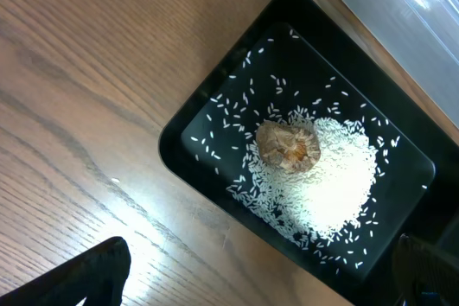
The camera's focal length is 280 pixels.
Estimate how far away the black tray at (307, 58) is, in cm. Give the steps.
Real span ≈ 28.9 cm
Edges: (217, 67), (437, 236)
Span in pixels = sqrt((437 - 217)^2 + (236 - 67)^2) = 277 px
Depth = focal length * real span / span in pixels = 280 * 28.9 / 277 = 29.2 cm
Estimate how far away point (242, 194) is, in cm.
27.3
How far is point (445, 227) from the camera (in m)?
0.296
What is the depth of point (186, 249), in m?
0.266
